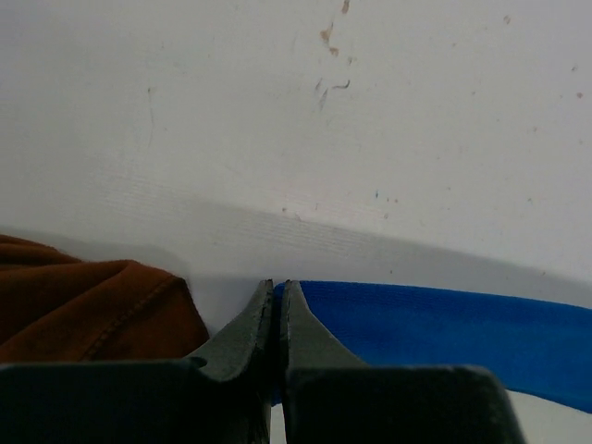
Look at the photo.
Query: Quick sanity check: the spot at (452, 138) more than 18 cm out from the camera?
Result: yep
